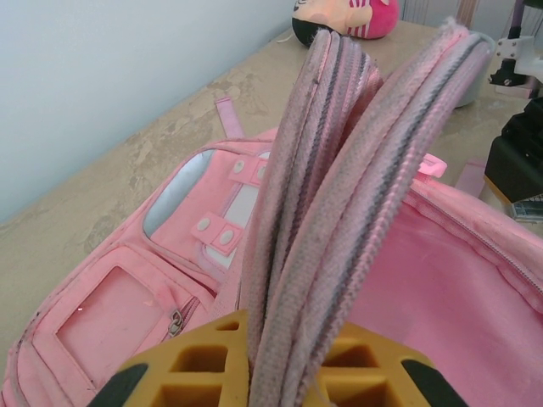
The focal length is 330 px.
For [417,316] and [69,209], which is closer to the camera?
[417,316]

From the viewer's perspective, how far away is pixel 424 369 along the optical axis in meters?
0.060

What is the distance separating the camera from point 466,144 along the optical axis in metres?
0.408

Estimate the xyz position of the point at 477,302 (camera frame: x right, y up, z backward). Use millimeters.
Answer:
(146, -71, -229)

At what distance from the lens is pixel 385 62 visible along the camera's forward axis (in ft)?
1.784

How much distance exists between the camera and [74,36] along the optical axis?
461 mm

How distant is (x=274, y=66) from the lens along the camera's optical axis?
23.23 inches

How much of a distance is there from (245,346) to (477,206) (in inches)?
9.16

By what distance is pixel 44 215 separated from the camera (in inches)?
17.95

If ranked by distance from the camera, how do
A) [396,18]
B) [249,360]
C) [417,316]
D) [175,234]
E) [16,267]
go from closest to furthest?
[249,360] < [417,316] < [175,234] < [16,267] < [396,18]

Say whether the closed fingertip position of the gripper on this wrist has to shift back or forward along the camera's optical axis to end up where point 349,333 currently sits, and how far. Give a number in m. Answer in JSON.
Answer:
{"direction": "back", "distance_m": 0.020}

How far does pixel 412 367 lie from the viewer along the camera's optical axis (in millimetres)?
61

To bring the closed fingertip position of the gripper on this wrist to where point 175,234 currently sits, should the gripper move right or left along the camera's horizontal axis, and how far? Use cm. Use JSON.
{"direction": "left", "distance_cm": 8.8}

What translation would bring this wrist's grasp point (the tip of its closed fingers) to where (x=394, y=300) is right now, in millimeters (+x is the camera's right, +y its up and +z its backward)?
(93, -39, -151)

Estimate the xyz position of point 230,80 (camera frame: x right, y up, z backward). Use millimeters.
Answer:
(-67, 213, -584)

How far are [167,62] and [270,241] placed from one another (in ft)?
1.945

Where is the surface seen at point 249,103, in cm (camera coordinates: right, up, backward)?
(-3.1, 15.9, -53.5)

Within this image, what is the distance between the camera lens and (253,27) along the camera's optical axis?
0.668 metres

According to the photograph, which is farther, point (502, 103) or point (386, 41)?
point (386, 41)

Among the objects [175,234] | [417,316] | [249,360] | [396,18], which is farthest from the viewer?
[396,18]

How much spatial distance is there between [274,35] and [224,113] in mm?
305

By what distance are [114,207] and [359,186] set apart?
0.443 m

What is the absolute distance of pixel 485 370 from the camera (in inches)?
8.52

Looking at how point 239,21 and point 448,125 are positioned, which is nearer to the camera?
point 448,125

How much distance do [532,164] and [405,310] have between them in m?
0.158

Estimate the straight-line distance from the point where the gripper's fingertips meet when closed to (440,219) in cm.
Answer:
20.2

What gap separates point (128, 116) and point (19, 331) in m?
0.363
